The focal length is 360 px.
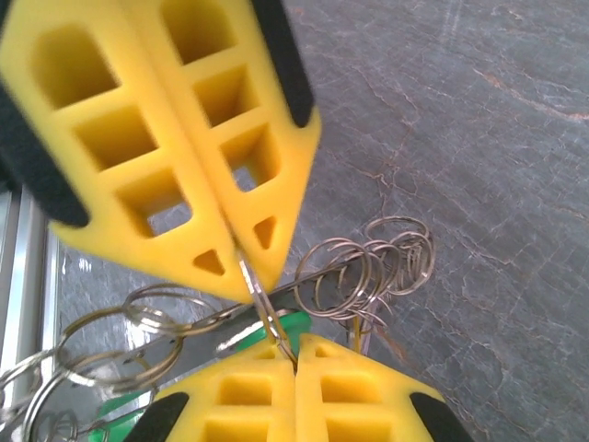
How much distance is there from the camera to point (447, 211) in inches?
10.07

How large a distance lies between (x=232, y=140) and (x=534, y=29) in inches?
17.53

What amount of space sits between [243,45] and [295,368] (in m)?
0.062

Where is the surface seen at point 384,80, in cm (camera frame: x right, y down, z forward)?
(8.3, -13.2, 34.5)

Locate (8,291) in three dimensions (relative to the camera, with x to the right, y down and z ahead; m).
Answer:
(-0.201, 0.051, 0.247)

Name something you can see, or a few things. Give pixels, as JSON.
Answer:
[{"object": "keyring", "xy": [368, 267]}, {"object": "ring", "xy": [259, 298]}]

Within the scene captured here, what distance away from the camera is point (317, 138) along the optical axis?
0.235 ft

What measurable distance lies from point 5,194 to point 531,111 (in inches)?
17.74

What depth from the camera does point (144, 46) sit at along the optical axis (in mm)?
56

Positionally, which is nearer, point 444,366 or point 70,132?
point 70,132

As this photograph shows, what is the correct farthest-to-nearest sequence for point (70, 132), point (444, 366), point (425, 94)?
point (425, 94) > point (444, 366) > point (70, 132)

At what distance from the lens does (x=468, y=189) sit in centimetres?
26.5

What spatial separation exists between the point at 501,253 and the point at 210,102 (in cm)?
22.8

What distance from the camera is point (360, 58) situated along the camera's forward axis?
0.368m

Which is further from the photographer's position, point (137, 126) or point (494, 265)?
point (494, 265)

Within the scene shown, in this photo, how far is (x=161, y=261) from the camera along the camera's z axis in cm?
6.4

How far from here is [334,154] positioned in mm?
295

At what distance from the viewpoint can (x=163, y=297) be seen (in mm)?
234
